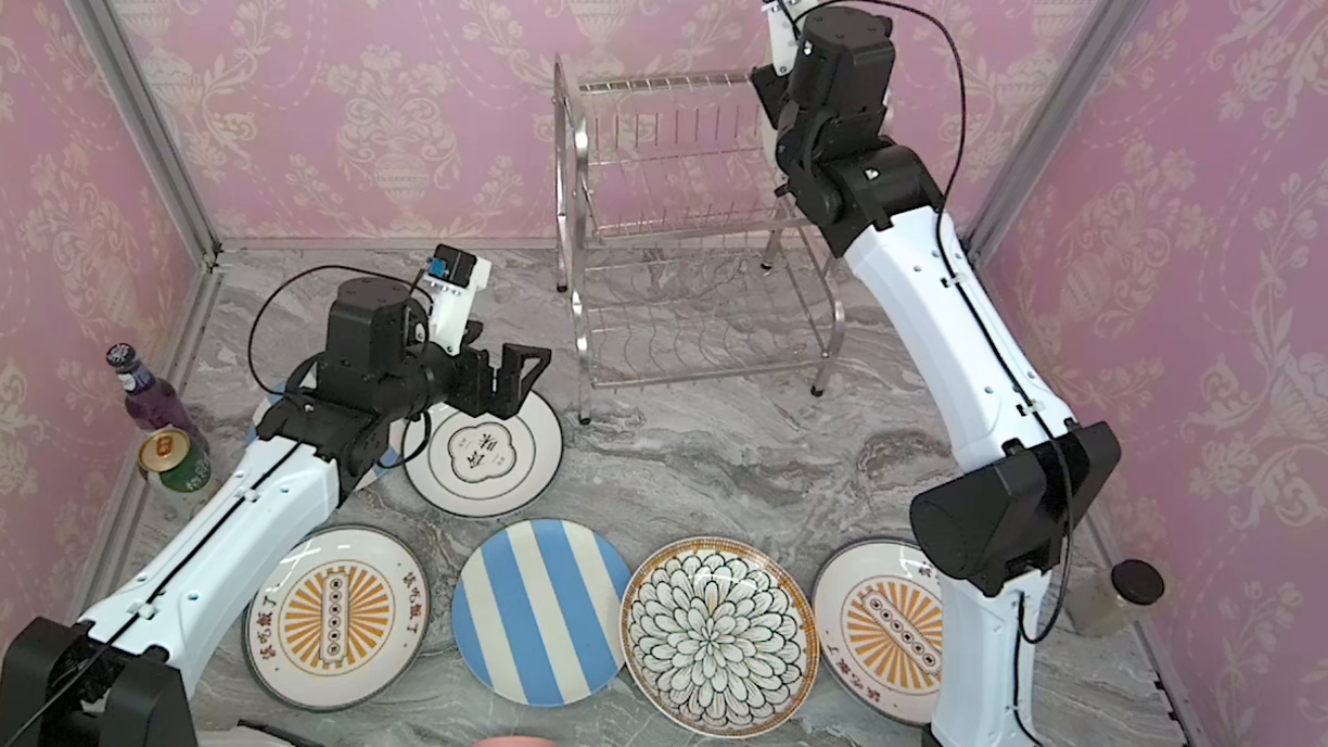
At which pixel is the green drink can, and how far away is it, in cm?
(180, 461), 88.1 cm
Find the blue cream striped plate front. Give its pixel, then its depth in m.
(541, 612), 0.881 m
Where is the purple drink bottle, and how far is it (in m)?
(151, 402), 0.895 m
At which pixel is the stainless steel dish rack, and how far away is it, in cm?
(666, 268), 120.8 cm
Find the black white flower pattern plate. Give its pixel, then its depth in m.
(720, 635), 0.860 m
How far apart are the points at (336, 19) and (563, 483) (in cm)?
63.2
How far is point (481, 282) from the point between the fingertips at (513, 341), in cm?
10.8
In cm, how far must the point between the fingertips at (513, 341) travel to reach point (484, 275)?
10.9
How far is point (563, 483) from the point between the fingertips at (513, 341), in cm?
24.6
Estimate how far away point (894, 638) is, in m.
0.856
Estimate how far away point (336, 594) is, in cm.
89.0
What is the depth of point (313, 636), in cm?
86.2
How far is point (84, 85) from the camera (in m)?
0.968
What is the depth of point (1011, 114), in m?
1.097
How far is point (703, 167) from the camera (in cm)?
117.2
